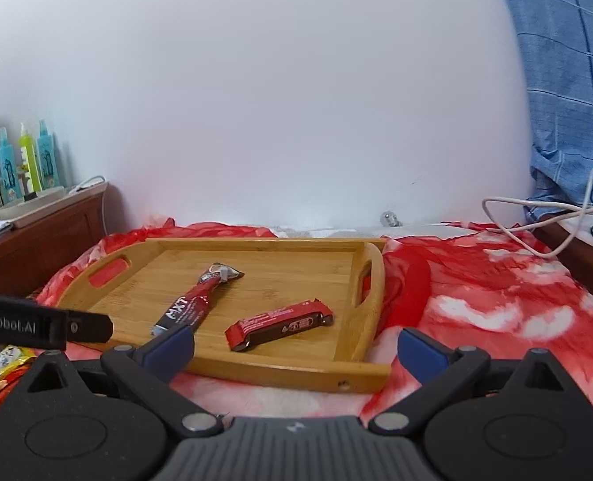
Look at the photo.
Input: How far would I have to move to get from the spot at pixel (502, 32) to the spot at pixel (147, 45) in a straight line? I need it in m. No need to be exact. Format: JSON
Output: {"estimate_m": 0.73}
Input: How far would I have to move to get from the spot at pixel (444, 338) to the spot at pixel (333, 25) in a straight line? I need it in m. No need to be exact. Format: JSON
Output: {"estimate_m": 0.55}
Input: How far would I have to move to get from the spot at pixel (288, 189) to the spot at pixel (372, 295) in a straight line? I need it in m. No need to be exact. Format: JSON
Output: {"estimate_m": 0.42}
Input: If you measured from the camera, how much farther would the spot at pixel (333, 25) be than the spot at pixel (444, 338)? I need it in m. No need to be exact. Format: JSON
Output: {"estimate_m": 0.26}
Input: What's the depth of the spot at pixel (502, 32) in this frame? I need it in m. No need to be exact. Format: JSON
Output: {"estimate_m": 0.45}
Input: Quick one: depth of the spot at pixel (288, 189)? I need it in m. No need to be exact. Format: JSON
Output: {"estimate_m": 0.65}
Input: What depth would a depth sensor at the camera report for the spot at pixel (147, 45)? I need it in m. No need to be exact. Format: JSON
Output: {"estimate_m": 0.58}
